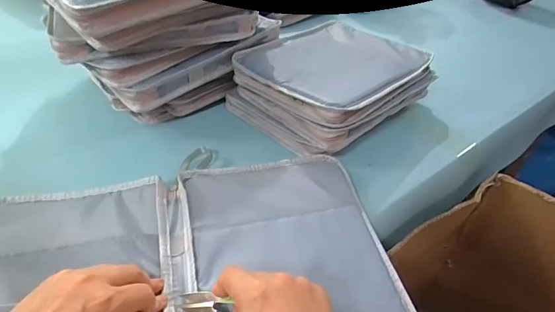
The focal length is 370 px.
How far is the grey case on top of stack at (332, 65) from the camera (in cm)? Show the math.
Endpoints: (232, 64), (432, 54)
True size ≈ 32.1 cm
Apparent size = √((432 - 232)² + (64 - 54)²) = 200 px
Distance from the camera = focal length × true size / apparent size = 370 × 32.1 / 200 = 59.4 cm
